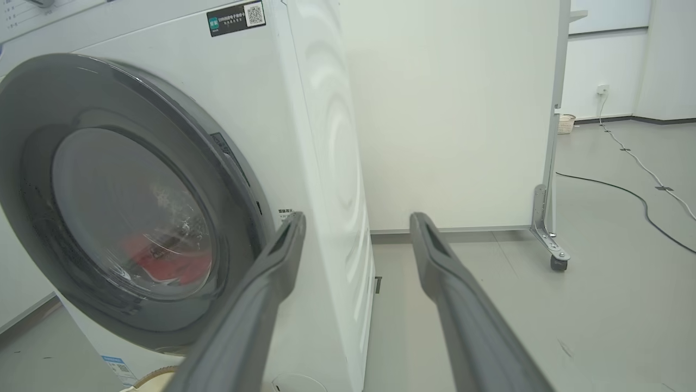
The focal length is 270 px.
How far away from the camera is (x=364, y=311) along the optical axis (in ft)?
1.94

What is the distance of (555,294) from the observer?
668 mm

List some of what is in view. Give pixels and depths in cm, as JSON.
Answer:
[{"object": "big white front-loading washing machine", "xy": [321, 120], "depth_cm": 36.4}]

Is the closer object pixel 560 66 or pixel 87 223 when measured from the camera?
pixel 87 223

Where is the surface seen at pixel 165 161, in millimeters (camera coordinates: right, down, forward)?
(-216, -38, 319)

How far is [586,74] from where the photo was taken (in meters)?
1.98

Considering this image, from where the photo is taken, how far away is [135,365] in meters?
0.53

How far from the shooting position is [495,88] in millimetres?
720

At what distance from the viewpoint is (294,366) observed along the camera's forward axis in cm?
44.6

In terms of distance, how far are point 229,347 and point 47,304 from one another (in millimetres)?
1359

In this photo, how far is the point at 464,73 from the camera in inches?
28.27

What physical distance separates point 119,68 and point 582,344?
35.25 inches

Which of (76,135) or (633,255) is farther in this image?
(633,255)

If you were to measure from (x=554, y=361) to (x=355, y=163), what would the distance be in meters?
0.57

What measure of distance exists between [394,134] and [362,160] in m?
0.13

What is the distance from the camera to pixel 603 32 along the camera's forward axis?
6.066ft

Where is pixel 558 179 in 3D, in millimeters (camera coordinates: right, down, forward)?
(1030, -64, 1268)

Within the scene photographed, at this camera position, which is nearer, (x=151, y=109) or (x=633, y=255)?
(x=151, y=109)
